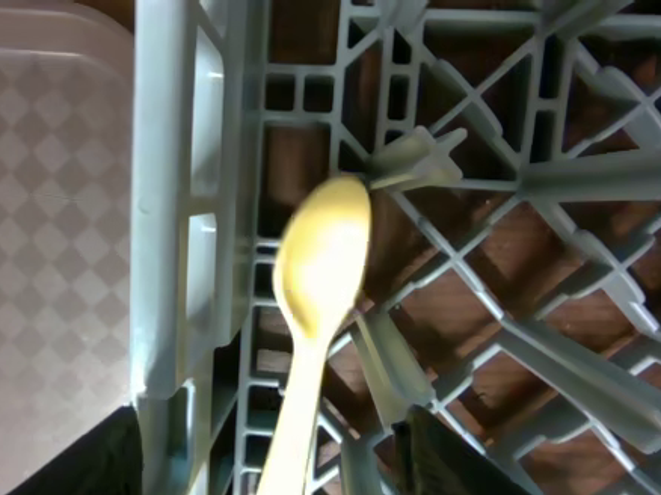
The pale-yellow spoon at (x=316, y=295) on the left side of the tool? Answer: Nope.
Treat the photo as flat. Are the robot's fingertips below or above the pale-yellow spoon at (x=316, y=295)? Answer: The robot's fingertips appear below the pale-yellow spoon at (x=316, y=295) in the photo.
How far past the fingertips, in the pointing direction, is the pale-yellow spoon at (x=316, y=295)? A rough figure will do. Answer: The remaining forward travel before the fingers are even with the pale-yellow spoon at (x=316, y=295) is 0.07 meters.
